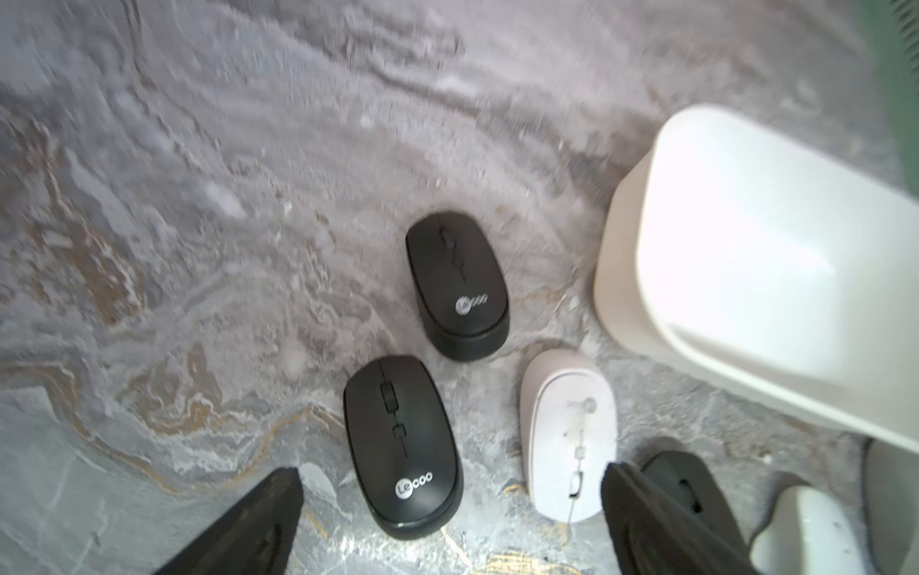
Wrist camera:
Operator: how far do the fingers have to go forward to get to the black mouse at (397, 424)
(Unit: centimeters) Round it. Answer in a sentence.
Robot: In the gripper's forward direction, the gap from the tips to the black mouse at (397, 424) measures 7 centimeters.
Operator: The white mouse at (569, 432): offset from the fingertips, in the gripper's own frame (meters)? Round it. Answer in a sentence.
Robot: The TCP reaches the white mouse at (569, 432) after a tool-frame translation of 0.07 meters to the right, 0.06 meters down and 0.07 meters forward.
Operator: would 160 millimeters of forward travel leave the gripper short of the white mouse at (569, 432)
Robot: no
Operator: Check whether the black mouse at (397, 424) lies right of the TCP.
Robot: no
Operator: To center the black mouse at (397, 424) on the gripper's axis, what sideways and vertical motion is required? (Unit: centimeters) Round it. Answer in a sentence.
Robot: To line the gripper up with the black mouse at (397, 424) in its own frame, it should move 3 centimeters to the left and 5 centimeters down.
